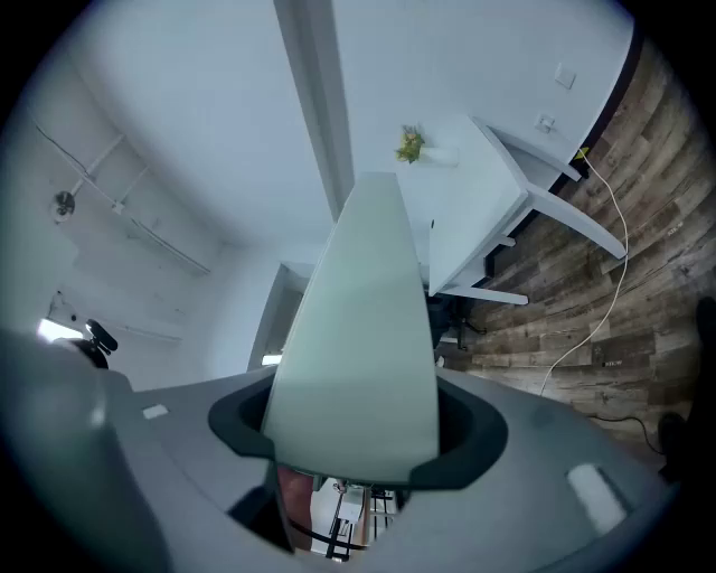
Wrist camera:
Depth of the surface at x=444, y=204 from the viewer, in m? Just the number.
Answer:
0.91
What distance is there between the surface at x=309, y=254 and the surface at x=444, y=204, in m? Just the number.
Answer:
1.29
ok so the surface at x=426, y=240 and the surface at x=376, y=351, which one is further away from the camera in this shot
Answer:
surface at x=426, y=240
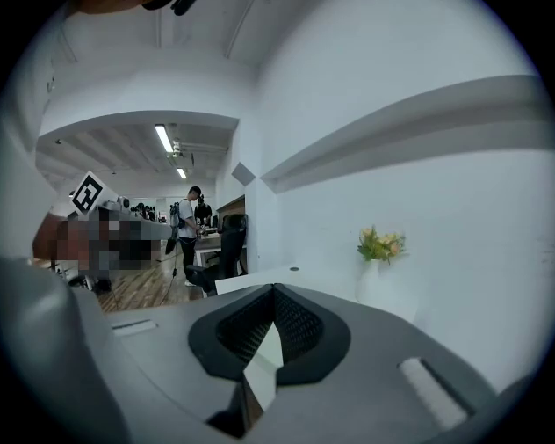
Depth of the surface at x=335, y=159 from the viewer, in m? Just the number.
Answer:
0.68
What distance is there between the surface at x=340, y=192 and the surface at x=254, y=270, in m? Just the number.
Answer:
1.15
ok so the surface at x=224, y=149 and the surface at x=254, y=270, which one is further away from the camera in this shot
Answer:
surface at x=224, y=149
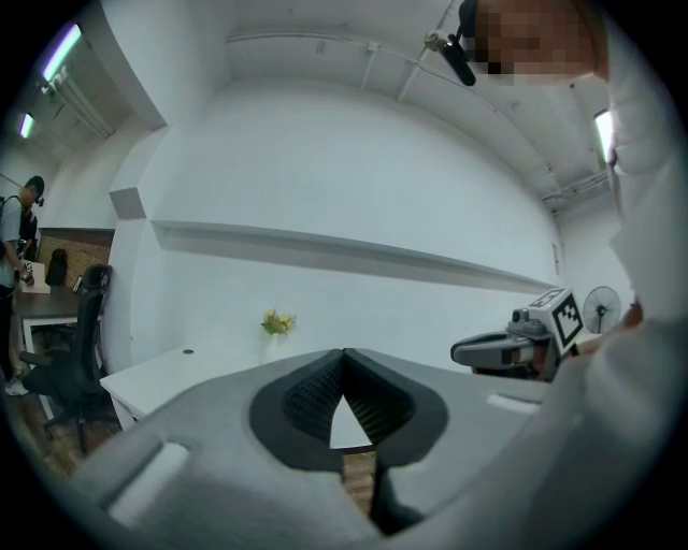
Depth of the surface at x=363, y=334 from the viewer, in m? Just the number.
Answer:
0.96
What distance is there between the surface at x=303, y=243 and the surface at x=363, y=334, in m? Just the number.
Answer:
0.67
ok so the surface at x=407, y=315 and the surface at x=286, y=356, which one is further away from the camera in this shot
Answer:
surface at x=407, y=315
